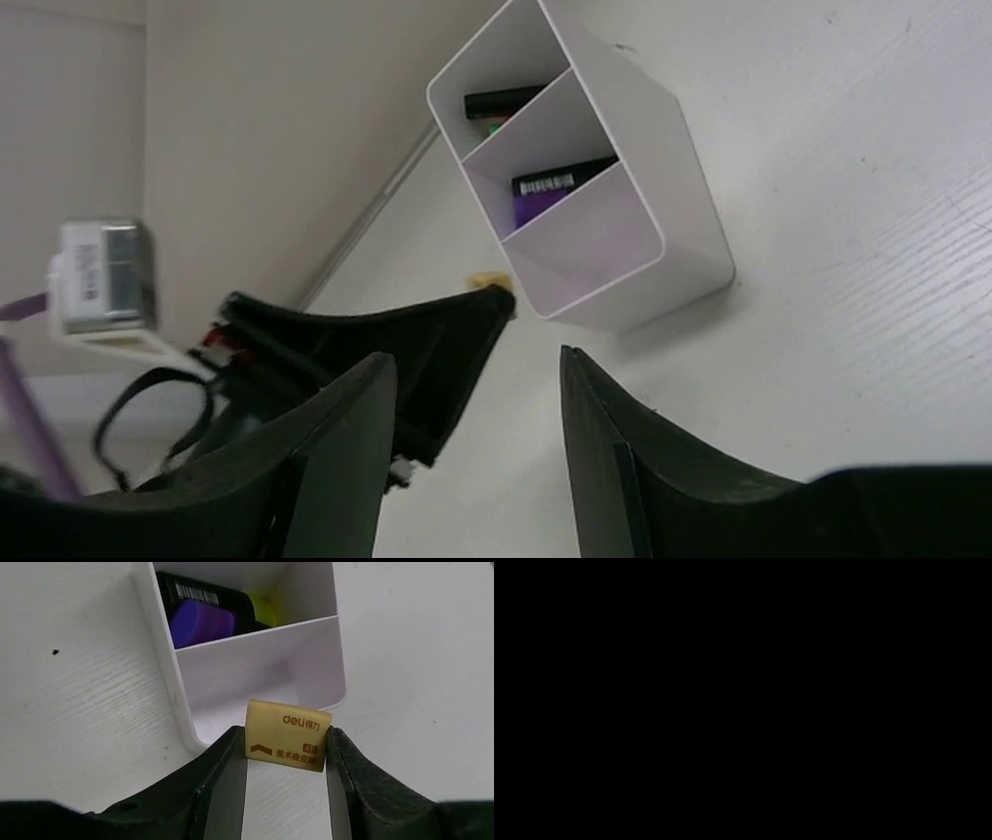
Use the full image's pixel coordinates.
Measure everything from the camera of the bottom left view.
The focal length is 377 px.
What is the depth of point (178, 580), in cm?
19.8
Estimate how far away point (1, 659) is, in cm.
22.6
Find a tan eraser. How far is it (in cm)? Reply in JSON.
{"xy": [289, 735], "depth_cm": 14.0}
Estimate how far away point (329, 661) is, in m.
0.230
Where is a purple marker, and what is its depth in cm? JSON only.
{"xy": [199, 622], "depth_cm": 18.3}
